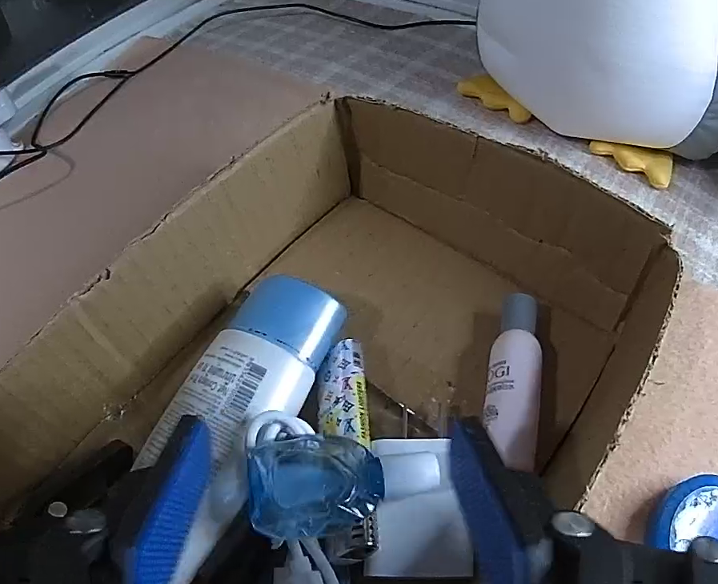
By my estimate, the point at [319, 42] is 0.386 metres from the camera.
Of the point at [7, 564] and the point at [400, 264], the one sitting further away is the point at [400, 264].
Measured in 3D, the distance from the point at [7, 564] to the point at [481, 282] is 0.201 metres.
The camera's distance to the point at [104, 464] comes out to 0.163 metres.
The camera is separated from the point at [680, 415] by 0.174 metres.
Looking through the camera, the point at [671, 42] is about 0.193 metres away.
